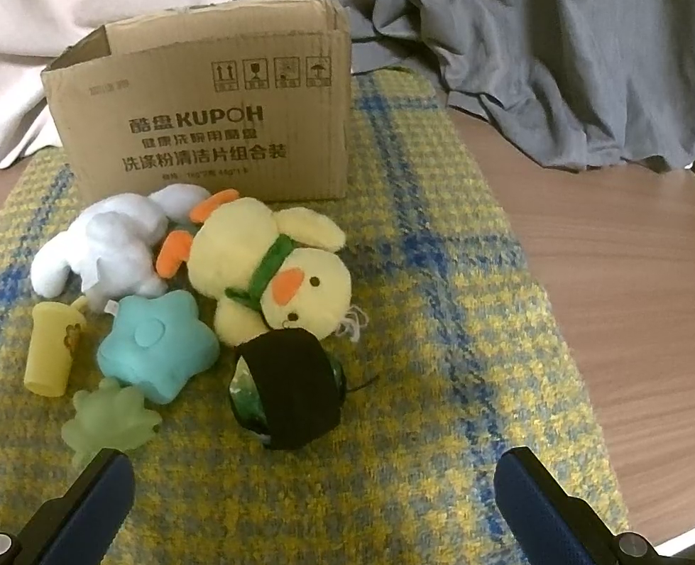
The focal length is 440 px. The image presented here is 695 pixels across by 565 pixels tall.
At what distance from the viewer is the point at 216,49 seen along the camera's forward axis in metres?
0.254

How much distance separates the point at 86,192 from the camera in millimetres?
326

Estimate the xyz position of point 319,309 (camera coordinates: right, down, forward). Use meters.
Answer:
(-0.016, 0.016, 0.251)

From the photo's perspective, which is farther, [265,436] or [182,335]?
[182,335]

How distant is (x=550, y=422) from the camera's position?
0.243 meters

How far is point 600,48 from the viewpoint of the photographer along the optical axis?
374 millimetres

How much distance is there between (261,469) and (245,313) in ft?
0.315

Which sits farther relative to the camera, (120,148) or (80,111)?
(120,148)

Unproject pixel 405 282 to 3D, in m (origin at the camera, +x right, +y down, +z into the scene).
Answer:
(0.041, 0.000, 0.311)

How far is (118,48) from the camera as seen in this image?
355mm

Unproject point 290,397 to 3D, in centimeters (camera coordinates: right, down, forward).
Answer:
(-2.6, 5.3, 19.6)

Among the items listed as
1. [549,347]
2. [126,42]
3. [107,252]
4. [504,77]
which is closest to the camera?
[107,252]

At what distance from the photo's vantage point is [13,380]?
24.2 cm

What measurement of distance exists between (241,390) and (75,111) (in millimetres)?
247

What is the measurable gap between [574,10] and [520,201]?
0.758 ft

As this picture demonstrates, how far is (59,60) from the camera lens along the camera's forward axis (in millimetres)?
265

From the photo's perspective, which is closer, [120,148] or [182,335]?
[182,335]

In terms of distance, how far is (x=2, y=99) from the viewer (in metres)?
0.399

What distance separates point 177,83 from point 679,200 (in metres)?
0.588

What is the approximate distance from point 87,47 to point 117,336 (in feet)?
0.923

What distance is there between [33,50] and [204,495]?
1.757 feet

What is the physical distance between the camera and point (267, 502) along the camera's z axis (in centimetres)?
20.8

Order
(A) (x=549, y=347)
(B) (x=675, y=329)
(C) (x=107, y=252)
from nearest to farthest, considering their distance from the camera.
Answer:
(C) (x=107, y=252) < (A) (x=549, y=347) < (B) (x=675, y=329)
